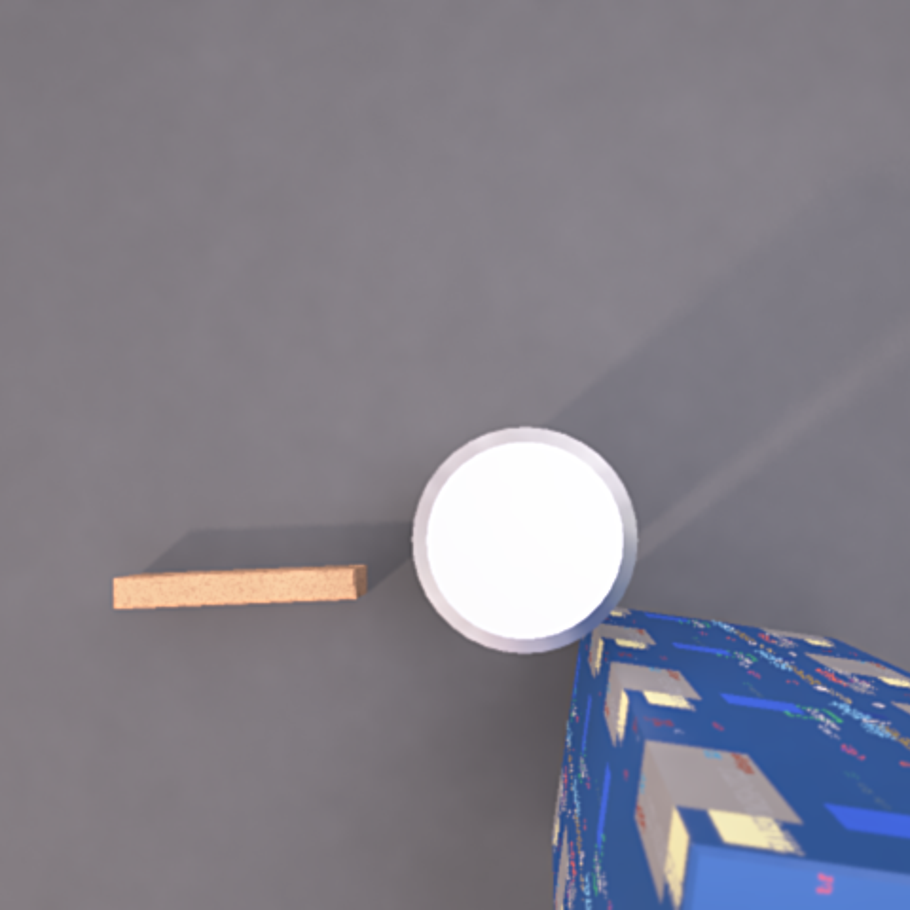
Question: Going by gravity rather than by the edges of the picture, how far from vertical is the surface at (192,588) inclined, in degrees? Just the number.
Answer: 90

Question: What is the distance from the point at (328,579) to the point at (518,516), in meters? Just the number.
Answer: 0.133

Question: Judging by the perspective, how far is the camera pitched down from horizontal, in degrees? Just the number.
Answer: 84

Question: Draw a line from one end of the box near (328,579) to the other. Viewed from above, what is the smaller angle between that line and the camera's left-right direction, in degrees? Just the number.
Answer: 2

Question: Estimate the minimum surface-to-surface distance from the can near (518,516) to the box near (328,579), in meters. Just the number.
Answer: 0.036

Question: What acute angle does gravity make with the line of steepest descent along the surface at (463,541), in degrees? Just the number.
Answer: 90

